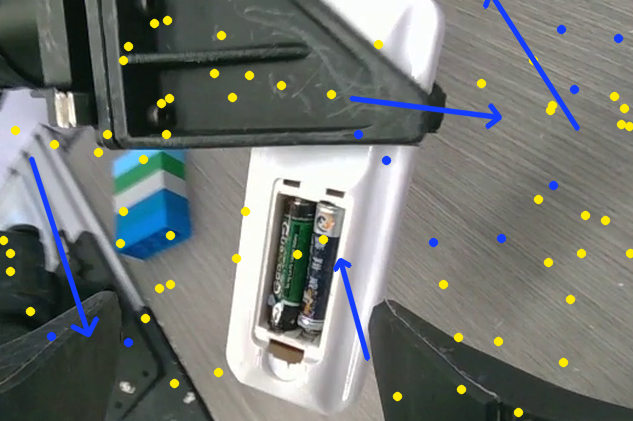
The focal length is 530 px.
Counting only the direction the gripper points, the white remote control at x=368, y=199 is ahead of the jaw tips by 2.2 centimetres.
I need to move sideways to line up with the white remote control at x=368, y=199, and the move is 3.5 centimetres to the right.
